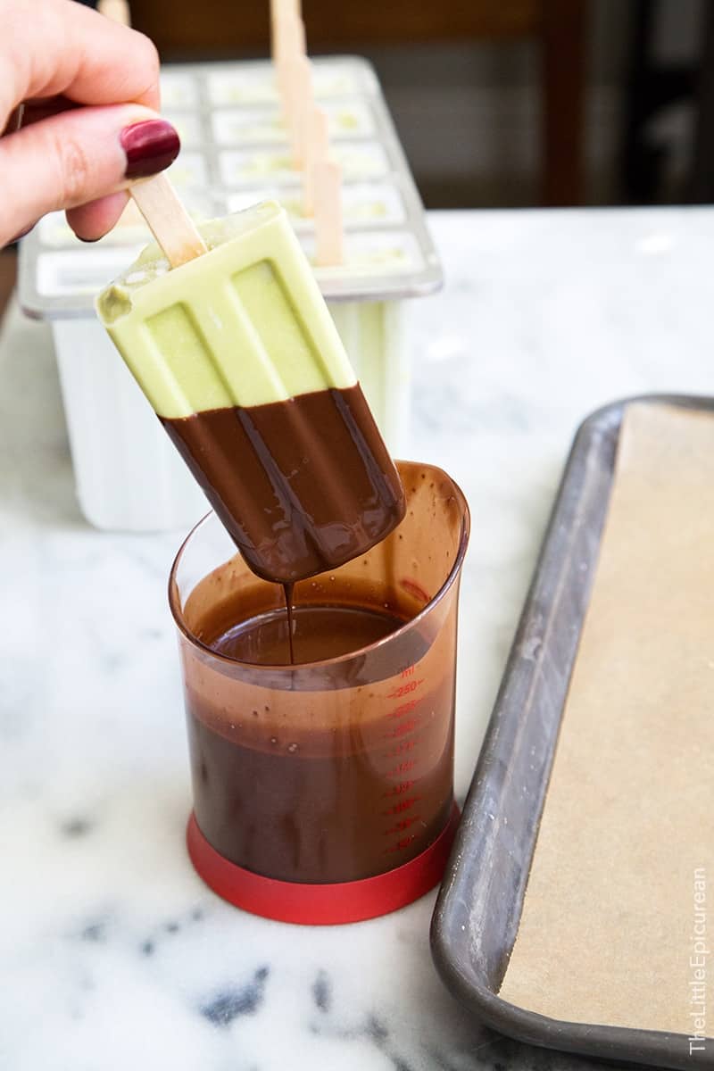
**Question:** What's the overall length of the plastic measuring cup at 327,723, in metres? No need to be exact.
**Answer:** 0.12

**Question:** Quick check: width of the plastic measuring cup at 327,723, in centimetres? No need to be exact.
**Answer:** 7

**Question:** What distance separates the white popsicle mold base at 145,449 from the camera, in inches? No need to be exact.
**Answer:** 25

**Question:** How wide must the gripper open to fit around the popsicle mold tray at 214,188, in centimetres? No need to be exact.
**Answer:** 13

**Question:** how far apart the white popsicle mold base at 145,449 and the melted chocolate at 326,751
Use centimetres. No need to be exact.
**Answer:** 18

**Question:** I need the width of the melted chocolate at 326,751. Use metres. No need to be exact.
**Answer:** 0.07

